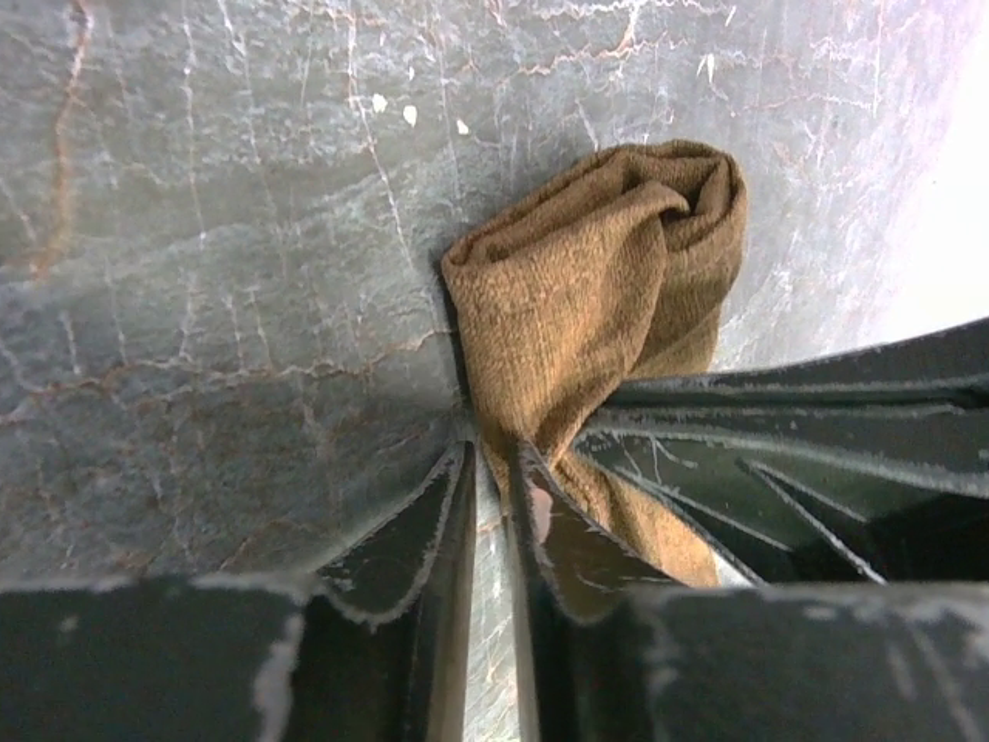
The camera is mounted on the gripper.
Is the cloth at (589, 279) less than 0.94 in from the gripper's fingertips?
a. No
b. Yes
a
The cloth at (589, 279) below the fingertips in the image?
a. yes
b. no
b
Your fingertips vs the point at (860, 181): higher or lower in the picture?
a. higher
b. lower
b
